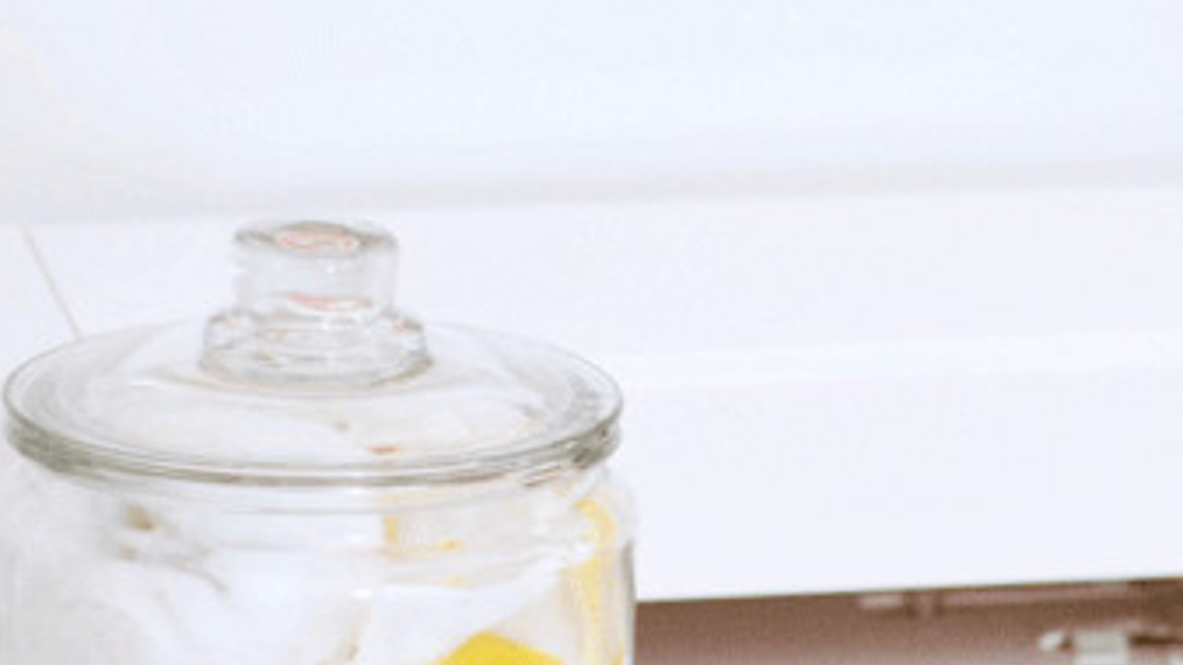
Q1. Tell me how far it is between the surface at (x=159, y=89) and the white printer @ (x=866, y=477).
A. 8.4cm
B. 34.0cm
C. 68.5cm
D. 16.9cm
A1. B.

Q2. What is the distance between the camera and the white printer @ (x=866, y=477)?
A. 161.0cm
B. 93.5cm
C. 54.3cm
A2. A.

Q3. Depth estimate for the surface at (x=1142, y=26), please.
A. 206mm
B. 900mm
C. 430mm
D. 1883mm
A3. D.

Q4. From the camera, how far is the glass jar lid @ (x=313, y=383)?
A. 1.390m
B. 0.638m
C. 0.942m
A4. A.

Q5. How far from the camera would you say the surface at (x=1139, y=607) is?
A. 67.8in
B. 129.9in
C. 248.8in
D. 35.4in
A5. A.

